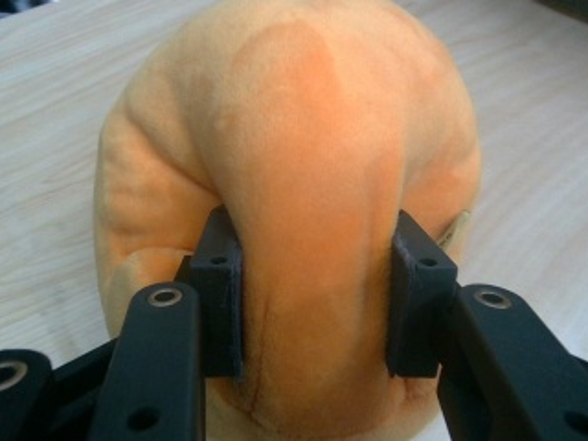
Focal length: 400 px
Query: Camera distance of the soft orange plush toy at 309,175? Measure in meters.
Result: 0.082 meters
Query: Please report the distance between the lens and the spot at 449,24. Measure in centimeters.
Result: 31.3 centimeters
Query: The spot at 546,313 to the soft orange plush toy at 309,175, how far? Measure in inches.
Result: 6.2 inches
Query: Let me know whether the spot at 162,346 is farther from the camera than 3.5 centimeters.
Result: Yes
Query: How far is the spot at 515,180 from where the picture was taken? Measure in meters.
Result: 0.226 meters
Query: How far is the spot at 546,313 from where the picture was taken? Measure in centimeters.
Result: 18.5 centimeters
